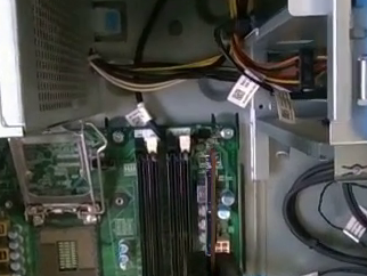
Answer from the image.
The distance from the camera to pixel (x=357, y=250) is 321 millimetres.
From where the picture was taken, the ram at (x=211, y=205) is about 297 millimetres away.
From the lens, pixel (x=316, y=48) is about 265 millimetres away.
The 3D distance between pixel (x=357, y=250) and the ram at (x=211, y=205) comes to 115 millimetres.
